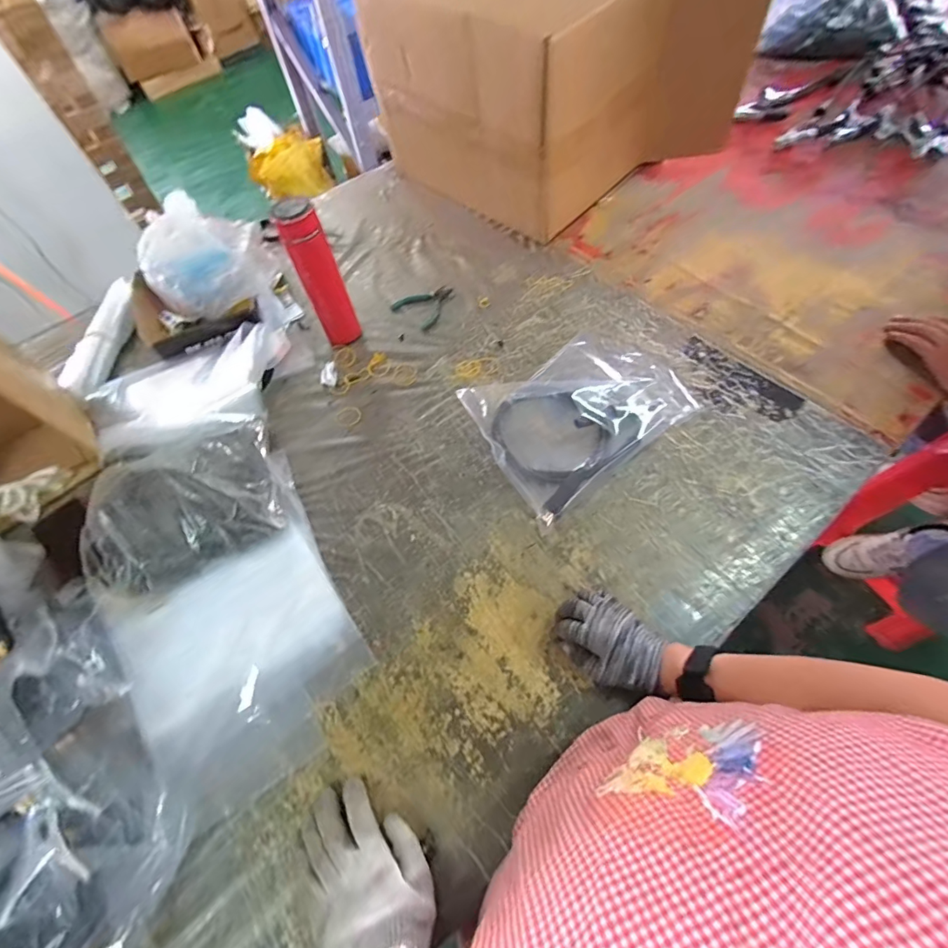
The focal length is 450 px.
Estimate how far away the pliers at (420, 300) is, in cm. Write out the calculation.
Edge pixels: (449, 287), (422, 331)
Physical size across the view ≈ 10.0 cm
Size in the image = √((449 − 422)² + (331 − 287)²) = 52 px
Depth = focal length × physical size ÷ size in the image = 450 × 10.0 ÷ 52 = 86.5 cm
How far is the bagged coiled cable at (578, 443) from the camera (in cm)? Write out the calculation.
Edge pixels: (513, 487), (666, 366)
Physical size across the view ≈ 29.4 cm
Size in the image = √((666 − 513)² + (487 − 366)²) = 195 px
Depth = focal length × physical size ÷ size in the image = 450 × 29.4 ÷ 195 = 67.8 cm
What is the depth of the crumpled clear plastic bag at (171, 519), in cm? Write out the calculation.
Edge pixels: (81, 556), (281, 482)
Physical size across the view ≈ 29.9 cm
Size in the image = √((281 − 81)² + (556 − 482)²) = 213 px
Depth = focal length × physical size ÷ size in the image = 450 × 29.9 ÷ 213 = 63.2 cm
